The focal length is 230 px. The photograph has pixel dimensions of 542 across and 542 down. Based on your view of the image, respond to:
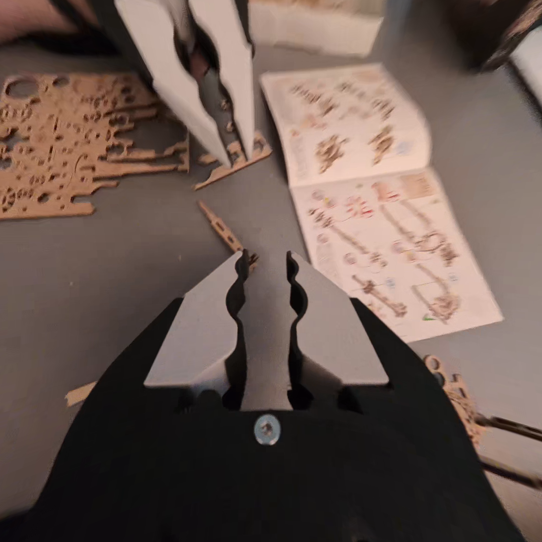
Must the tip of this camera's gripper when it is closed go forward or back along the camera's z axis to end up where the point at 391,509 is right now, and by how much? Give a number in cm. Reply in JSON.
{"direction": "back", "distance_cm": 11.3}

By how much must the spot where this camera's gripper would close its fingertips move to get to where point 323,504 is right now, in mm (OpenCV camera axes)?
(11, 54, -113)

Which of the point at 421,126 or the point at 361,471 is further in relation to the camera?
the point at 421,126

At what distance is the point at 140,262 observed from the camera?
186 mm

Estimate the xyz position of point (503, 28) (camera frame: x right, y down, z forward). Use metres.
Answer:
(0.237, -0.247, 0.232)

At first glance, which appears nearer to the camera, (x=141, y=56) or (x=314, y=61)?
(x=141, y=56)

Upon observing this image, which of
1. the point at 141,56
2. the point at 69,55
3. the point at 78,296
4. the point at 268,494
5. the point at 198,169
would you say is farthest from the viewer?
the point at 69,55

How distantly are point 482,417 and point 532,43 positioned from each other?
1.462 ft

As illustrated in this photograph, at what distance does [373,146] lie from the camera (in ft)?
0.704

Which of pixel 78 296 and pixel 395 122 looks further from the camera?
pixel 395 122

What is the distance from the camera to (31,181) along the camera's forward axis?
0.198 m

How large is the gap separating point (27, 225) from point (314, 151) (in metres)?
0.254

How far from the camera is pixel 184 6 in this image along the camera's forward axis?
0.485ft

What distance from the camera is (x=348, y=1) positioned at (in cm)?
29.7

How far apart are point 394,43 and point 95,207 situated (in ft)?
1.267

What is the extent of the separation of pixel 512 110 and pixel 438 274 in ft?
0.757

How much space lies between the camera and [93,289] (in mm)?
178

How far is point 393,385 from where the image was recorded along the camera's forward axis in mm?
63

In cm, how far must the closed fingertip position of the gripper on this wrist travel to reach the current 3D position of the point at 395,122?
19.1

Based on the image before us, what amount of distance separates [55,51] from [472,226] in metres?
0.460

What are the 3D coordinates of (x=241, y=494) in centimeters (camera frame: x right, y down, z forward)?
(-0.5, 4.1, 4.1)

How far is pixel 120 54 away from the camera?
25.1 cm

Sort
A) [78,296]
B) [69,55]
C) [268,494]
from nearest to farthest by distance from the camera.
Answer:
[268,494], [78,296], [69,55]

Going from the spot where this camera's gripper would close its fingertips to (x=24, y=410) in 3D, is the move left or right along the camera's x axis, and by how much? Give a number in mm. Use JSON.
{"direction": "left", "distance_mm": 165}

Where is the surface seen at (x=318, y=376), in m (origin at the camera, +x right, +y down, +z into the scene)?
(0.014, 0.032, 0.068)

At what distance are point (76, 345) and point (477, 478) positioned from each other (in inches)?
8.66

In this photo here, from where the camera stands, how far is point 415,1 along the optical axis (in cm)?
30.5
